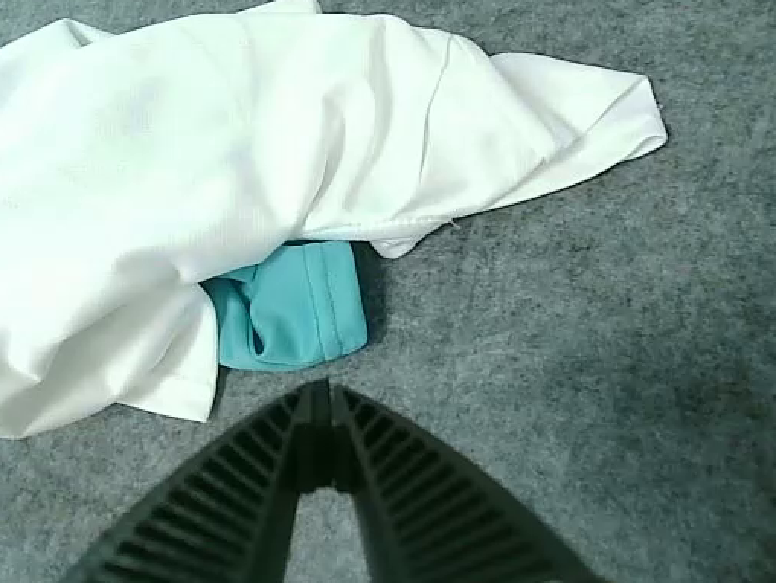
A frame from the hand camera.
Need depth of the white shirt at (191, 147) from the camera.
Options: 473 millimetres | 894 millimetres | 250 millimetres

250 millimetres

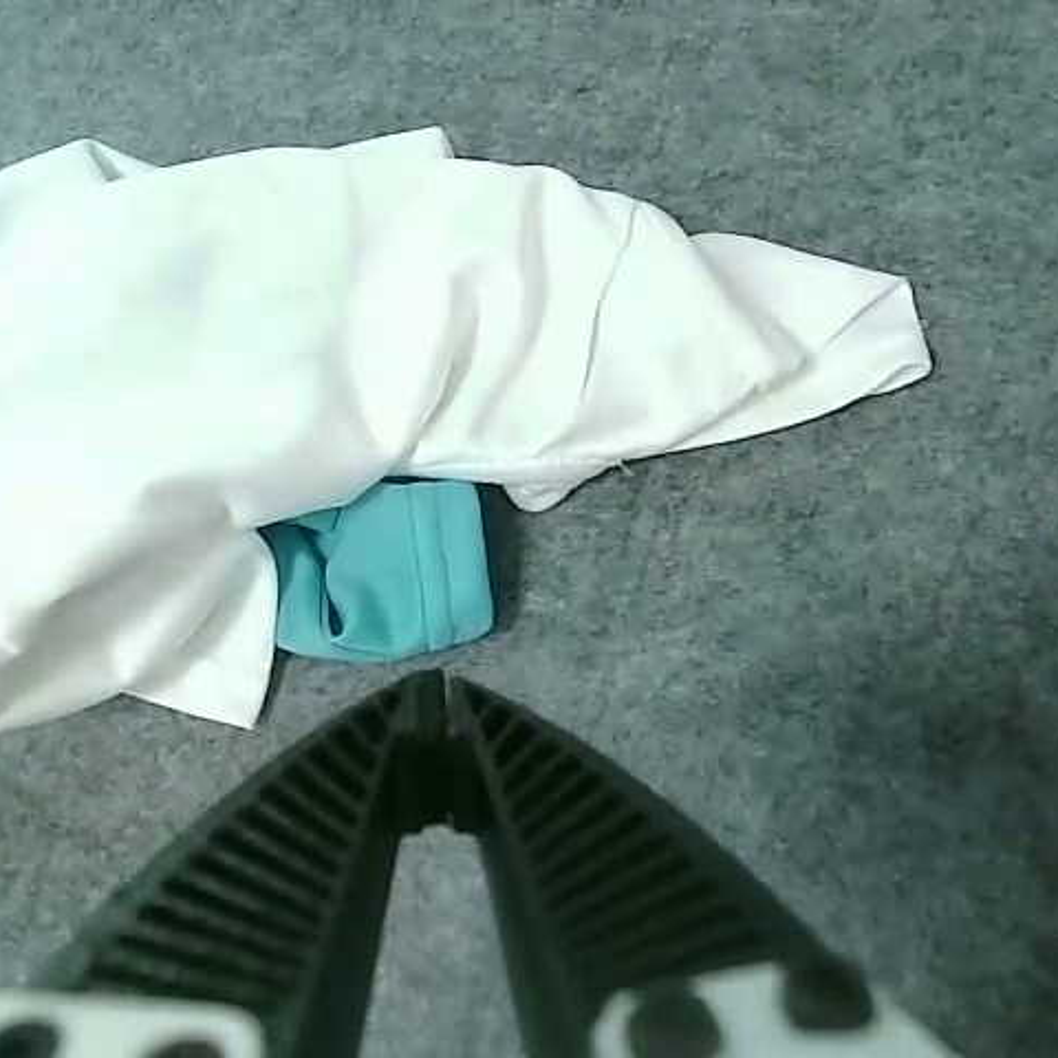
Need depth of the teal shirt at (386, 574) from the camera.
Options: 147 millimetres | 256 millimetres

256 millimetres

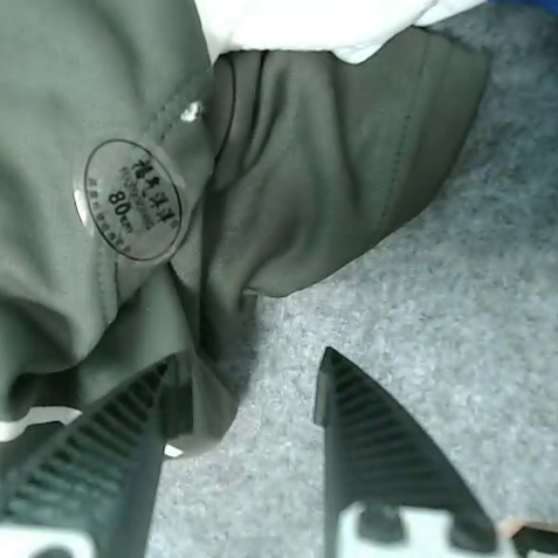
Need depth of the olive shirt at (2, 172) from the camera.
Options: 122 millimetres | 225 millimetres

122 millimetres

